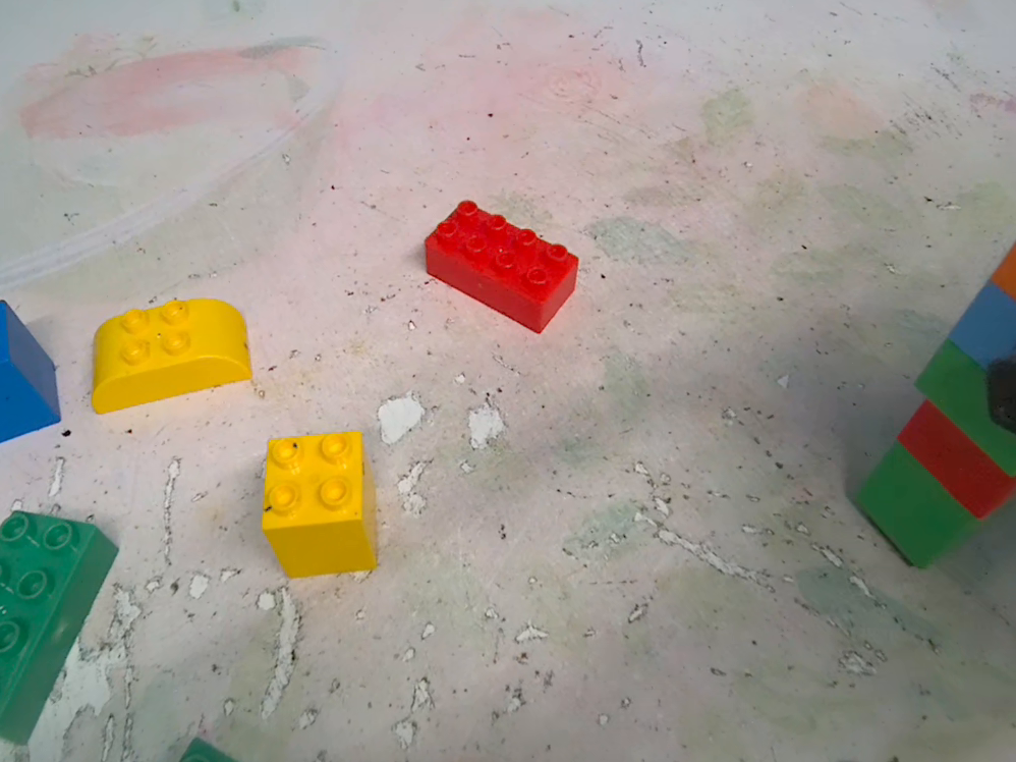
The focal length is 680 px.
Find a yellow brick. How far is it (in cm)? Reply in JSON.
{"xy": [316, 522], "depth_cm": 21.6}
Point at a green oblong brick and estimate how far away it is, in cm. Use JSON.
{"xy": [954, 378], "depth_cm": 18.7}
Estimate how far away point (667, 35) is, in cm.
43.8
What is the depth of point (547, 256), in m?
0.298
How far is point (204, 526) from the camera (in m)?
0.256
